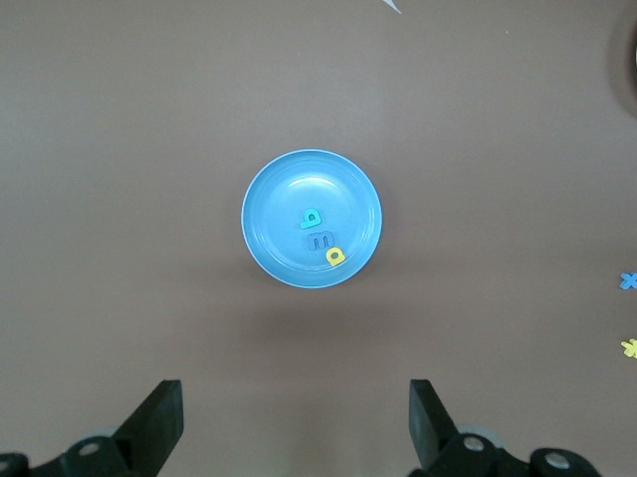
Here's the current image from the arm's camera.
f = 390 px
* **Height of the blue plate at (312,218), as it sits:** 2.0 centimetres
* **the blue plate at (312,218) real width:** 19.6 centimetres
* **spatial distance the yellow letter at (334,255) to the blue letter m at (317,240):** 3.4 centimetres
